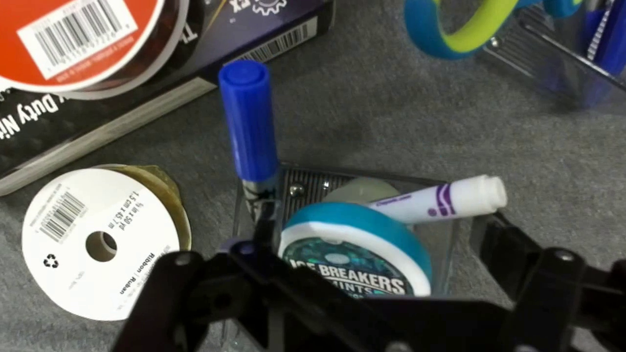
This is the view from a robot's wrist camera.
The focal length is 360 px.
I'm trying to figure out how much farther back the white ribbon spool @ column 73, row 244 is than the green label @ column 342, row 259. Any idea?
about 2.8 inches
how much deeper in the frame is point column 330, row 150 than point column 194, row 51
about 2.5 inches
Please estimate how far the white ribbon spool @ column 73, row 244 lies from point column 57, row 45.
about 5.4 inches
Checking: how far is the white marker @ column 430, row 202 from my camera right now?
about 5.8 inches
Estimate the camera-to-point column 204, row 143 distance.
about 9.1 inches
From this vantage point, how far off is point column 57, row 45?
about 5.5 inches
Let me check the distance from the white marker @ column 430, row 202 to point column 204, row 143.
about 5.8 inches
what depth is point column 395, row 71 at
about 8.8 inches
